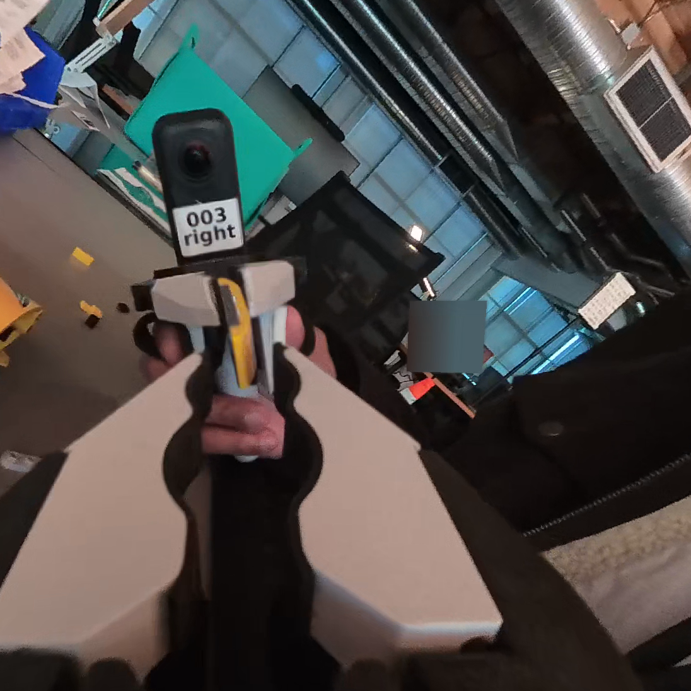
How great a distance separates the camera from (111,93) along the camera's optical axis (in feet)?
8.08

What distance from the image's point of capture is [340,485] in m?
0.09

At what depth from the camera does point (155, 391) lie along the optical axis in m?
0.10

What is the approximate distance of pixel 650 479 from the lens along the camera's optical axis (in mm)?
298

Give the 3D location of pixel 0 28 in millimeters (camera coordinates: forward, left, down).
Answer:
(457, 327, -294)

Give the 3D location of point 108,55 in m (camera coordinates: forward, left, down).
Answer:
(3.556, 1.708, -2.008)

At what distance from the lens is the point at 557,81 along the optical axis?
3921 millimetres

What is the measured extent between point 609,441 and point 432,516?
0.28 metres

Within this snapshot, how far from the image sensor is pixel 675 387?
0.34 meters

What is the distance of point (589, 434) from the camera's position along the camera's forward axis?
0.34 m

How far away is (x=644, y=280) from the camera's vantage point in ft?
18.69

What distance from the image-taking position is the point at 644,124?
3.75 m

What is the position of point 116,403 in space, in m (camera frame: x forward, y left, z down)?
(0.295, 0.145, 0.038)
